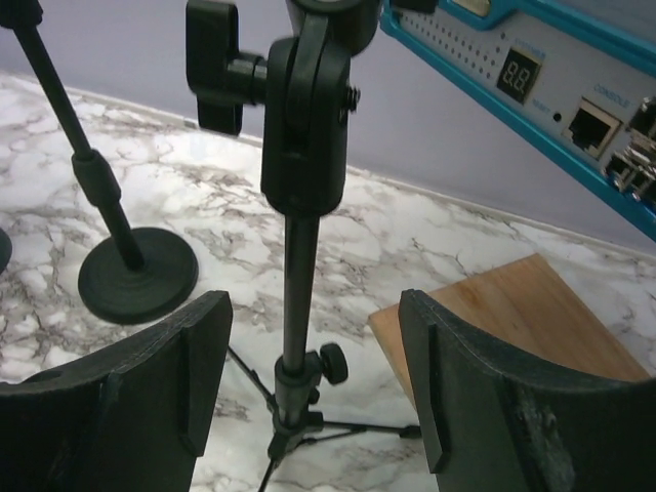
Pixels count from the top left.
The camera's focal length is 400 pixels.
The shock-mount stand at pixel (305, 94) has a depth from the camera of 8.1 centimetres.
